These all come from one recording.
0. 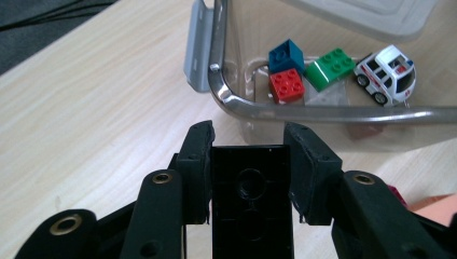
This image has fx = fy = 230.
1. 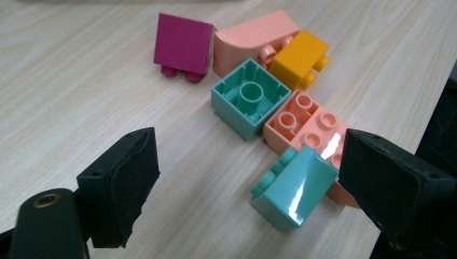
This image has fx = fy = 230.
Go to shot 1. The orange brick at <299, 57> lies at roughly 12.9 cm from the camera.
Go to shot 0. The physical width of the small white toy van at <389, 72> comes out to 6.3 cm.
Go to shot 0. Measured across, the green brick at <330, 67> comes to 3.4 cm.
